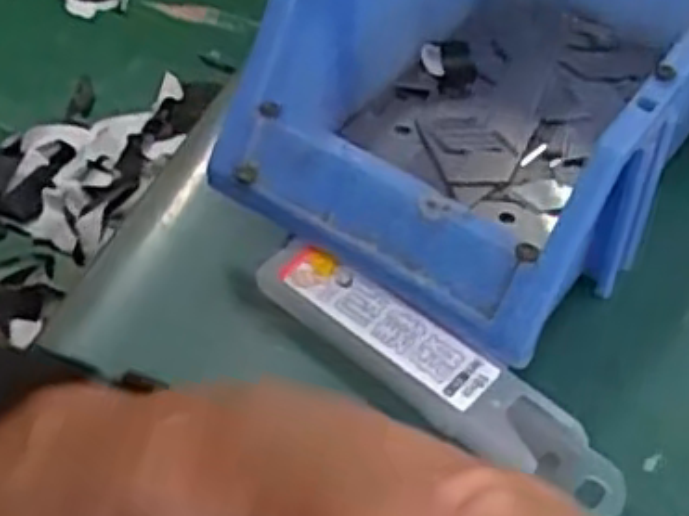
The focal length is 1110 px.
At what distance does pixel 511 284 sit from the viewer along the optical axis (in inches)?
12.34

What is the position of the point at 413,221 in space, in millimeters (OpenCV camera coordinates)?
(20, -11, 326)

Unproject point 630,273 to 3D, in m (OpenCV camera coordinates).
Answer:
(0.094, 0.005, 0.361)

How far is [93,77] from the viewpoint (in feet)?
4.88

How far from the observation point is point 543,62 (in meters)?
0.42

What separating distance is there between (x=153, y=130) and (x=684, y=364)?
1125 mm

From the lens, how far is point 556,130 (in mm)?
395

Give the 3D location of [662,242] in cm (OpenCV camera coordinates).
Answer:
(10.9, -0.5, 37.2)

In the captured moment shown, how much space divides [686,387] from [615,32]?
6.43 inches

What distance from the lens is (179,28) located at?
154.0 cm

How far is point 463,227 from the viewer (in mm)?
318

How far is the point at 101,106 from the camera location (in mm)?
1443

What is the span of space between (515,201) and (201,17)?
4.113 ft

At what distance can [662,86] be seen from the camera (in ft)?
1.01

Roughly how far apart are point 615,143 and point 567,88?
0.381 ft

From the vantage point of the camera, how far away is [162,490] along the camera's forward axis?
0.14 metres

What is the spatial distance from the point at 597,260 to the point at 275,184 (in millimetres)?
102
